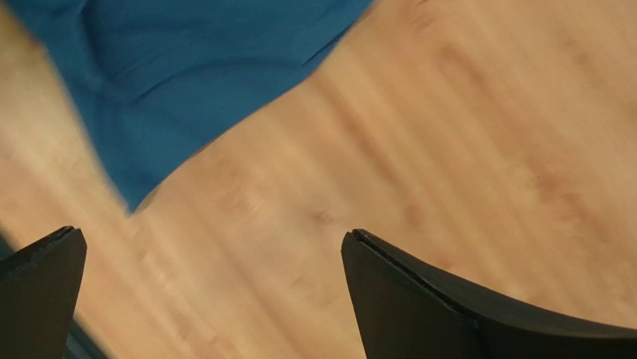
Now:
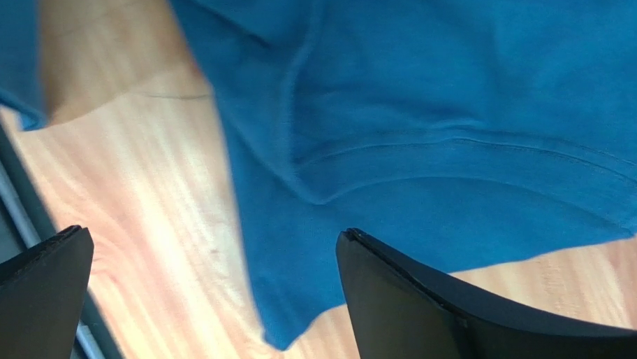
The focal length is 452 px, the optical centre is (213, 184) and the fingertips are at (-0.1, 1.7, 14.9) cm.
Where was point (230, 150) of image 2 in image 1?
[70, 88]
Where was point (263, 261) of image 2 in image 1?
[111, 156]
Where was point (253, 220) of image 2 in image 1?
[95, 130]
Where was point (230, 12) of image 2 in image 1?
out of view
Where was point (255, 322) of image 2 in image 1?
[121, 204]
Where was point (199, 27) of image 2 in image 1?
[27, 10]
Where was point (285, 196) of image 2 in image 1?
[108, 105]
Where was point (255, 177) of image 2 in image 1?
[86, 97]
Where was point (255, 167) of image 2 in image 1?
[84, 90]
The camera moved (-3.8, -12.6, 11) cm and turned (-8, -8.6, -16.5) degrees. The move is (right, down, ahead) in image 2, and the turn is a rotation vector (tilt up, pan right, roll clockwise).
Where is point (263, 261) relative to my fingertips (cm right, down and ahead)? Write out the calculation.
Same point in image 1: (111, 156)
Lens distortion: small
Corrected for the turn = (111, 156) rotated by (8, 8.6, 16.5) degrees = (199, 75)
Disparity in y = 75 - 261 = -186 px
Pixels from centre = 75 - 184 = -109 px
Depth = (focal length * move down - pixels from centre * move ahead) / disparity = (452 * (-12.6) - (-109) * 11) / (-186) = (-5695.2 - (-1199)) / (-186) = -4496.2 / (-186) = 24.2 cm
Right of the camera = (x - centre x) * depth / focal length = (263 - 213) * 24.2 / 452 = 2.7 cm
Down from the camera = (y - centre y) * depth / focal length = (261 - 184) * 24.2 / 452 = 4.1 cm
From the fingertips = (right, down, depth) - fingertips = (2.7, 4.1, 24.2) - (-0.1, 1.7, 14.9) = (2.8, 2.4, 9.3) cm
If I closed now, would that point be between the fingertips? no
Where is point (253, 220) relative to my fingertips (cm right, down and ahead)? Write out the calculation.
Same point in image 1: (95, 130)
Lens distortion: small
Corrected for the turn = (95, 130) rotated by (8, 8.6, 16.5) degrees = (191, 45)
Disparity in y = 45 - 220 = -175 px
Pixels from centre = 45 - 184 = -139 px
Depth = (focal length * move down - pixels from centre * move ahead) / disparity = (452 * (-12.6) - (-139) * 11) / (-175) = (-5695.2 - (-1529)) / (-175) = -4166.2 / (-175) = 23.8 cm
Right of the camera = (x - centre x) * depth / focal length = (253 - 213) * 23.8 / 452 = 2.1 cm
Down from the camera = (y - centre y) * depth / focal length = (220 - 184) * 23.8 / 452 = 1.9 cm
From the fingertips = (right, down, depth) - fingertips = (2.1, 1.9, 23.8) - (-0.1, 1.7, 14.9) = (2.2, 0.2, 8.9) cm
If I closed now, would that point be between the fingertips? no
